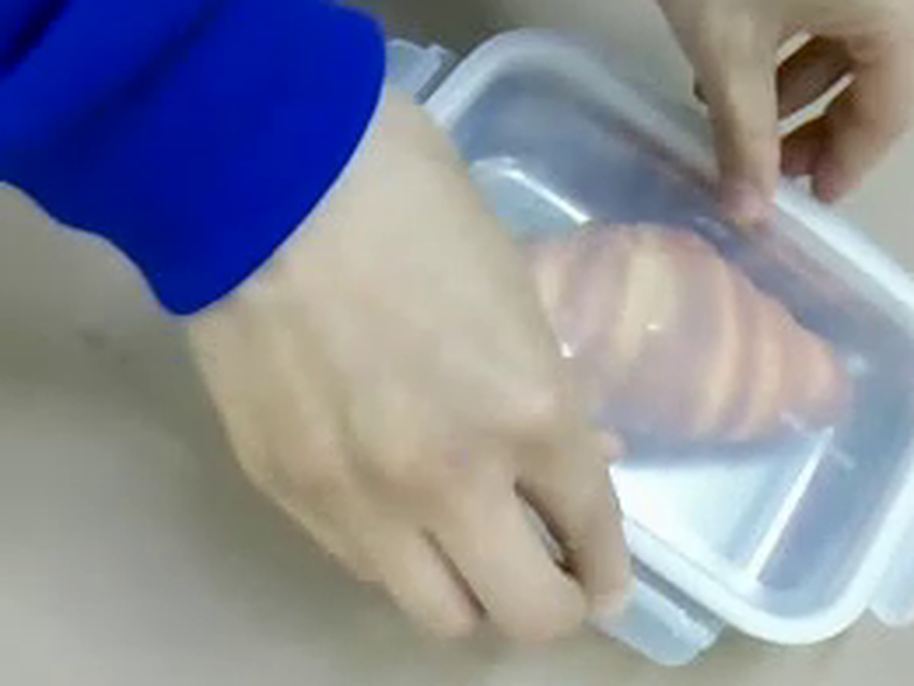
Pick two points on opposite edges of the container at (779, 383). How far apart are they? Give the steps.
True size: about 17.6 cm
Opposite edges: (651, 97), (837, 633)
Size in the image = sqrt((837 - 651)^2 + (633 - 97)^2) = 567 px
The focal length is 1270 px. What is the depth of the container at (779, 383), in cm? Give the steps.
Distance from the camera = focal length * true size / size in the image = 1270 * 17.6 / 567 = 39.4 cm
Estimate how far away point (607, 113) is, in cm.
38.7
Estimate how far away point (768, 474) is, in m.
0.422
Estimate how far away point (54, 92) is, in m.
0.247
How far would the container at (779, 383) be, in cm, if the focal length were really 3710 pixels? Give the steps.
Distance from the camera = focal length * true size / size in the image = 3710 * 17.6 / 567 = 115.2 cm
